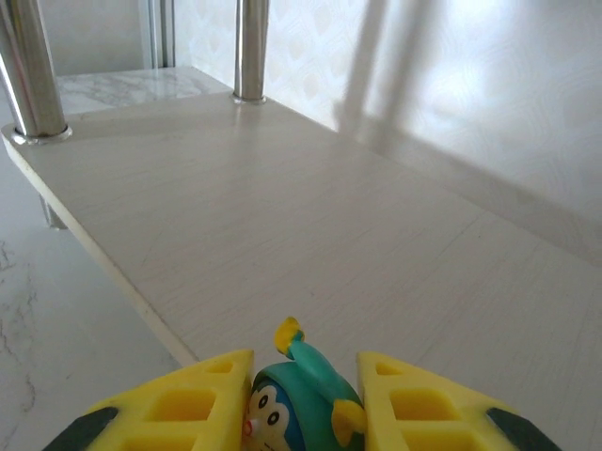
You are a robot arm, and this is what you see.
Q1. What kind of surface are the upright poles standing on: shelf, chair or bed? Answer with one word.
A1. Shelf

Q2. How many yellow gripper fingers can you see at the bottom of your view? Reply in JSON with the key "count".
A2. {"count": 2}

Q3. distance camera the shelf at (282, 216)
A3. Approximately 19.4 centimetres

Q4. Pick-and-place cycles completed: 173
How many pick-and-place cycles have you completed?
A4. 173 cycles

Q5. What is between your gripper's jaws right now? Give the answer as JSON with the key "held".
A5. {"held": "small toy figure with a teal hood"}

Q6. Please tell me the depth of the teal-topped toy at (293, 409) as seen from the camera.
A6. Approximately 7.5 centimetres

